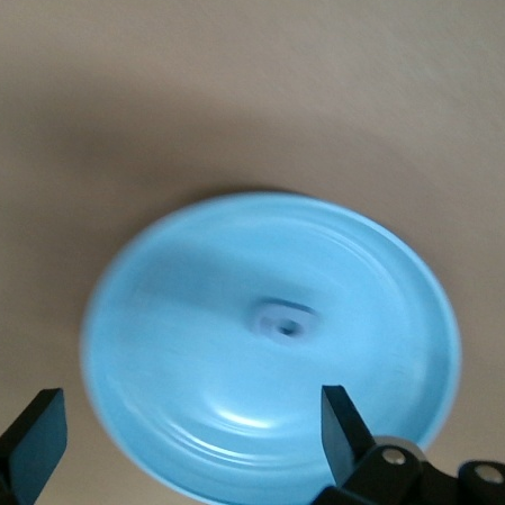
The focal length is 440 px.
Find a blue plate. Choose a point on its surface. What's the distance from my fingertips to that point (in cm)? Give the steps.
Where the fingertips would meet: at (193, 395), depth ~ 16.4 cm
Blue plate: at (250, 301), depth ~ 24.3 cm
Ahead = object depth - fingertip depth = 24.3 - 16.4 = 7.9 cm
Right of the fingertips ~ 2.7 cm
Down from the fingertips ~ -2.3 cm
Distance = sqrt(ahead**2 + right**2 + down**2) = sqrt(7.9**2 + 2.7**2 + (-2.3)**2) = 8.7 cm
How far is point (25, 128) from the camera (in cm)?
22.4
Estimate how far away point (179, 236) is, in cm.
22.5
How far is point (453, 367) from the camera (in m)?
0.225
